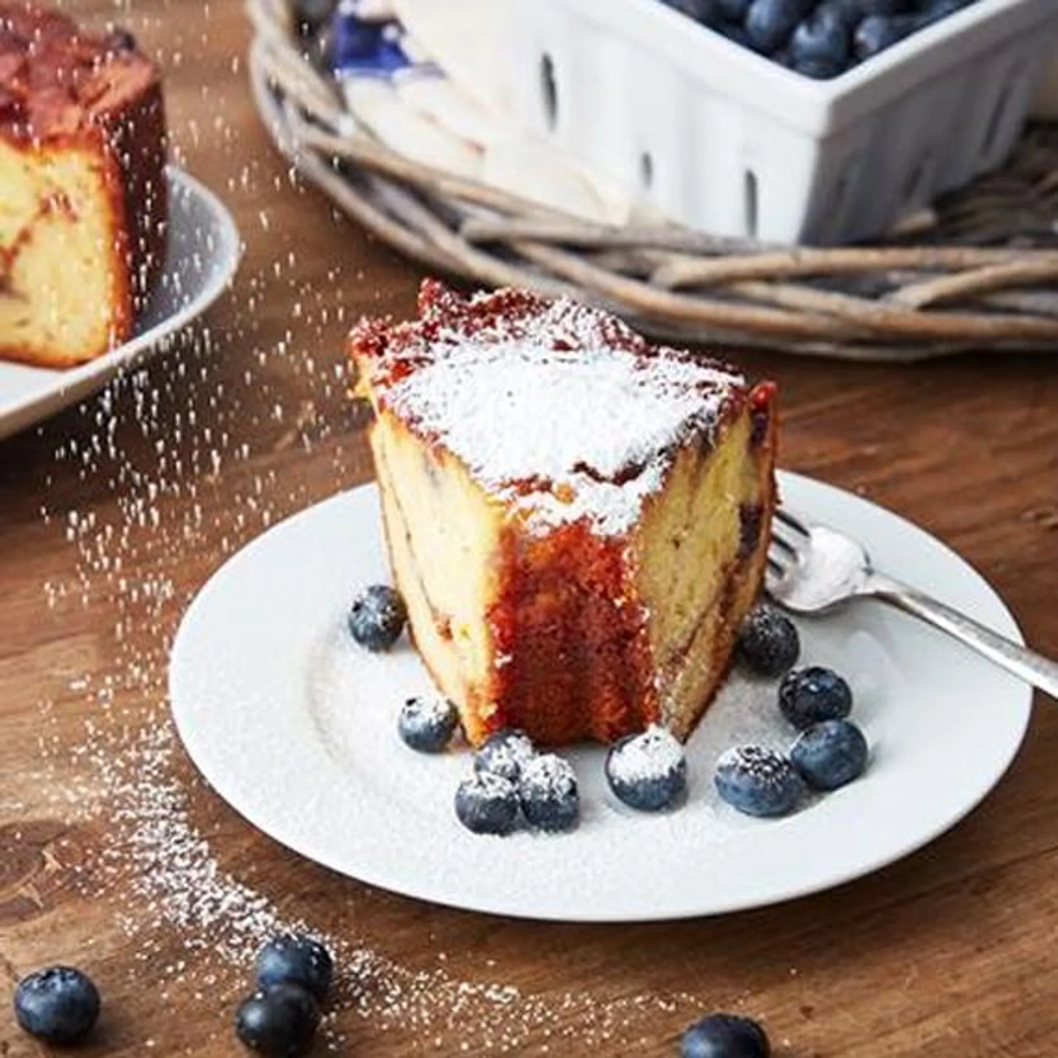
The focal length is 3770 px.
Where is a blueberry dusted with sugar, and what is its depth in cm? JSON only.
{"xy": [757, 781], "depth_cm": 72.6}
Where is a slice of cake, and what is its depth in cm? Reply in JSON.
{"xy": [566, 511], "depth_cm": 73.4}
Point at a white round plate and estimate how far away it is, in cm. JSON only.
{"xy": [621, 861], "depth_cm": 71.5}
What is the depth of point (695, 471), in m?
0.752
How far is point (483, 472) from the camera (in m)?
0.736
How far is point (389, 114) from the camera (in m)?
0.983
